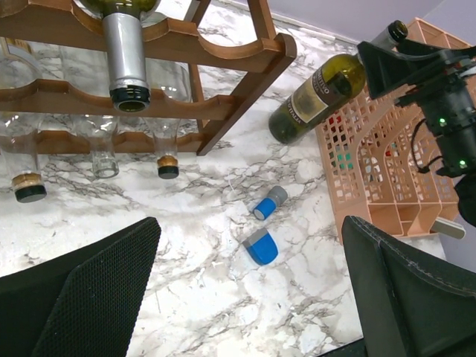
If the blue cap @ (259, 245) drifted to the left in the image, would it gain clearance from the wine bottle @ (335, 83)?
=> Yes
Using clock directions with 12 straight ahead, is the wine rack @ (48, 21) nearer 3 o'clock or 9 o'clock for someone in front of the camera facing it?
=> 3 o'clock
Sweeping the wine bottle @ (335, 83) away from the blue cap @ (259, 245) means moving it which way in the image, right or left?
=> Right
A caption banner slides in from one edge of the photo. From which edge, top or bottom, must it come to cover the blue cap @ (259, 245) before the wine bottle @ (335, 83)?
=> Bottom
